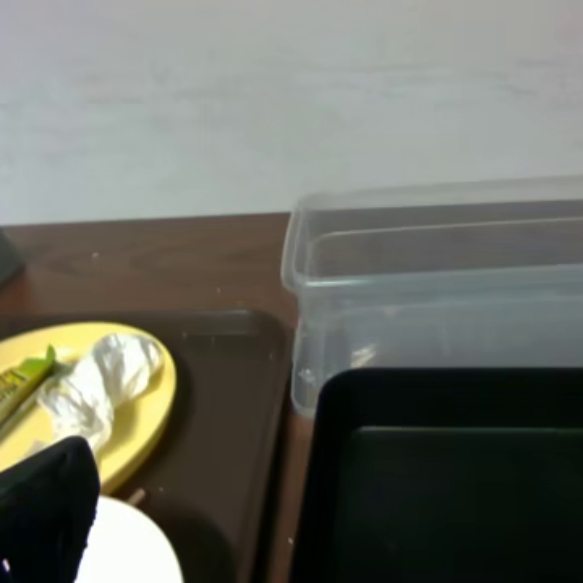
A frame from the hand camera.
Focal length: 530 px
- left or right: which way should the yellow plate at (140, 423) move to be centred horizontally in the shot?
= right
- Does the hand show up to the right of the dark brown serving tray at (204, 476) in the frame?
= yes
